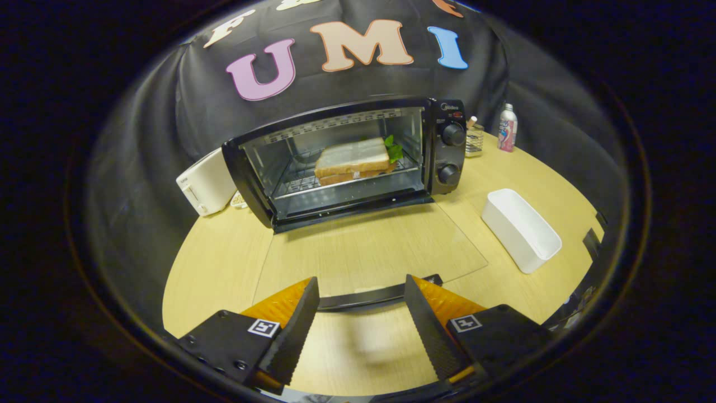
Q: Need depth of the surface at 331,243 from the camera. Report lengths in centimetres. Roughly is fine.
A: 28 cm.
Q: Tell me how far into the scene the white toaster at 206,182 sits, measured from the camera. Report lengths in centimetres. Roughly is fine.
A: 35 cm.
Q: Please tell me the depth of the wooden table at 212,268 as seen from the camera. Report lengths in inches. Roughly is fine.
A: 10 in.
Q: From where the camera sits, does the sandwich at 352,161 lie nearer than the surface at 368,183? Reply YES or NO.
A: YES.
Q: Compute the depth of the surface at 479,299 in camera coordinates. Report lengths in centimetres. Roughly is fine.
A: 16 cm.
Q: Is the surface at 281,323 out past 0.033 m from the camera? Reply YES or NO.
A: YES.
